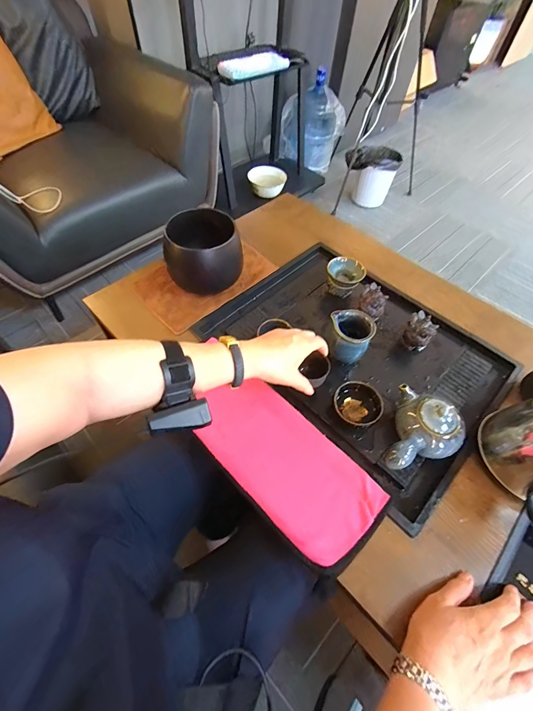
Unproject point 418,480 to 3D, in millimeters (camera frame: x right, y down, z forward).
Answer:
(230, 189, 477)

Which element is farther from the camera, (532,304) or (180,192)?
(532,304)

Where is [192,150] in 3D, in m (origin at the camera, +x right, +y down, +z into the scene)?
(-0.296, -0.818, 1.256)

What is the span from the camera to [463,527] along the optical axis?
0.421 meters

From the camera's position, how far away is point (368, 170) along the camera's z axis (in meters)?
1.648

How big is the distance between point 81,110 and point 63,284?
0.807m

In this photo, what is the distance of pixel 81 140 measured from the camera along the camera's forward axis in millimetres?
1287

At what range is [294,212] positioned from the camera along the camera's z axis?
0.815 metres

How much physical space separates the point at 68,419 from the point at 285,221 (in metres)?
0.697

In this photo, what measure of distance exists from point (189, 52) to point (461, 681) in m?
1.774

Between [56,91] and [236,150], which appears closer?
[56,91]

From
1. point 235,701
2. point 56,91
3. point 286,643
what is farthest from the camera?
point 56,91

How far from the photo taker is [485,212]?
179.9 cm

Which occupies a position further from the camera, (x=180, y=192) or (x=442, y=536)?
(x=180, y=192)

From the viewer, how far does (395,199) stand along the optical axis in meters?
1.836

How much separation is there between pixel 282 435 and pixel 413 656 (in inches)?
11.04

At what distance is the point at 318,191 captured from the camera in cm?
183.9

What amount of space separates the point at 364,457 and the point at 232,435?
209mm

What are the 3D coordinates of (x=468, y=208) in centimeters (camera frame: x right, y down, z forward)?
(116.3, -84.4, 181.4)

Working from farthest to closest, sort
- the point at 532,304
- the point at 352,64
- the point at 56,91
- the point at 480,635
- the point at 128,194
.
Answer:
the point at 352,64 > the point at 532,304 > the point at 56,91 > the point at 128,194 > the point at 480,635

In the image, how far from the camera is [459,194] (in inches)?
75.50

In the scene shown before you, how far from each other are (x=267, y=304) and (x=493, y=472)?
468 mm

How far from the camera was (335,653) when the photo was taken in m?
0.740
